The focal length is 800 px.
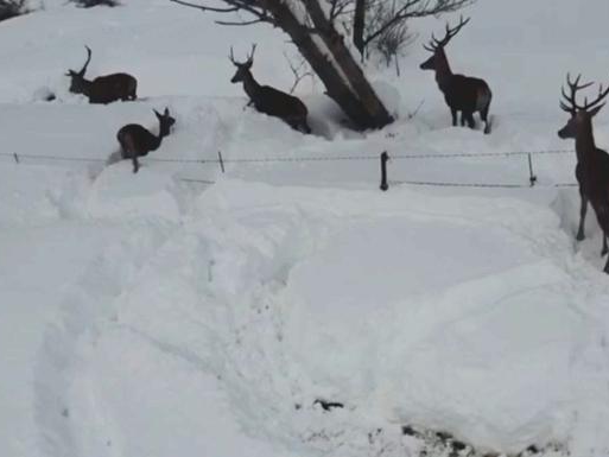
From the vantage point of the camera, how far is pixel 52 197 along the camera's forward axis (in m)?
9.53

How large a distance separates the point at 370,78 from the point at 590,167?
7.09m

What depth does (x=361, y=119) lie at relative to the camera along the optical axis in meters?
11.2

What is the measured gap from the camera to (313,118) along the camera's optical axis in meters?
11.6

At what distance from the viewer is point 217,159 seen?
10.0 meters

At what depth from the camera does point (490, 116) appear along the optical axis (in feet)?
35.6

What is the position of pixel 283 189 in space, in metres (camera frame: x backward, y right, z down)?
(-8.72, -0.23, -0.43)

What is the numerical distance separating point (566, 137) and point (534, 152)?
2.61 ft

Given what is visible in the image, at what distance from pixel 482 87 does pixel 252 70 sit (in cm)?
569

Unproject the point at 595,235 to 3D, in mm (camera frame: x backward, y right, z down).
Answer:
(-7625, 2801, 68)

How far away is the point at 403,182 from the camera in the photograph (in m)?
8.49

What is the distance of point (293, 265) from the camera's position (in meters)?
7.84

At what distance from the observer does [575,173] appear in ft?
26.7

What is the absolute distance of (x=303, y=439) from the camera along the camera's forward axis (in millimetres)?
6166

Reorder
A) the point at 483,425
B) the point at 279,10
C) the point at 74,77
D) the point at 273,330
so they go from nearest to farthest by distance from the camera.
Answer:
the point at 483,425 < the point at 273,330 < the point at 279,10 < the point at 74,77

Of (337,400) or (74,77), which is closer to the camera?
(337,400)

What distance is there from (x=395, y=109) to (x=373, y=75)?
2471 mm

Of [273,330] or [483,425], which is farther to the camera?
[273,330]

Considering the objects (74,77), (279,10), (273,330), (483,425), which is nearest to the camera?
(483,425)

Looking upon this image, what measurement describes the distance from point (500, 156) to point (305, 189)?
7.42 ft

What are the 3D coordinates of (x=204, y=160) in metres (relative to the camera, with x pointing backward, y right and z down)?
(-9.94, -1.24, -0.84)

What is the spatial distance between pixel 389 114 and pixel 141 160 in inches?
144

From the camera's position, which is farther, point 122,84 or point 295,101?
point 122,84
